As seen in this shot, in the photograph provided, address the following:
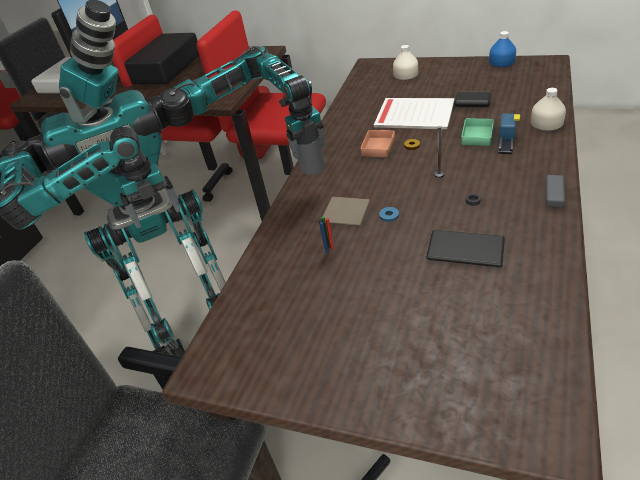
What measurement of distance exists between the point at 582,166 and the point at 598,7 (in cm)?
89.6

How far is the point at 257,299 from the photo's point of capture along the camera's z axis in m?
1.413

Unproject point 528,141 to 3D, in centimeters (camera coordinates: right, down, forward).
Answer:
(72.0, -34.0, 178.8)

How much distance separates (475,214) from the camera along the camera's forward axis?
1544mm

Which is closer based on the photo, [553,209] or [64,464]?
[64,464]

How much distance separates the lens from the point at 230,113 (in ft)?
7.497

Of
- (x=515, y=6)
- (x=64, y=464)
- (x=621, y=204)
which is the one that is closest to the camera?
(x=64, y=464)

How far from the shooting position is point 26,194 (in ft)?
3.831

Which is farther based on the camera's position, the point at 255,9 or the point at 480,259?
the point at 255,9

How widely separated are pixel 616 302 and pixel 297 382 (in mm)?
1580

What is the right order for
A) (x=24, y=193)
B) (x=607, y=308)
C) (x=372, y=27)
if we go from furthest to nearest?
(x=372, y=27) → (x=607, y=308) → (x=24, y=193)

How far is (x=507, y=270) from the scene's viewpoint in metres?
1.359

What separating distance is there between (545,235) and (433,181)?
1.328 feet

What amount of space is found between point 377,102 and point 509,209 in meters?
0.851

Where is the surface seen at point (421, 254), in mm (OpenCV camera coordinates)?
(284, 41, 1450)

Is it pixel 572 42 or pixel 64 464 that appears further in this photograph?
pixel 572 42

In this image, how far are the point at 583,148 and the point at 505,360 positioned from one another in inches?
88.35

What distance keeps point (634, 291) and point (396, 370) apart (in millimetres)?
1501

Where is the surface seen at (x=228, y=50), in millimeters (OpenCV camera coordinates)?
(-447, -925, 2529)

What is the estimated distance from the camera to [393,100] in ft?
6.966

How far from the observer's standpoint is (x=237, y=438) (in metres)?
1.321

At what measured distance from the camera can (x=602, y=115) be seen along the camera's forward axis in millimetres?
3181

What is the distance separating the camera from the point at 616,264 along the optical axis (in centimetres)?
228.1
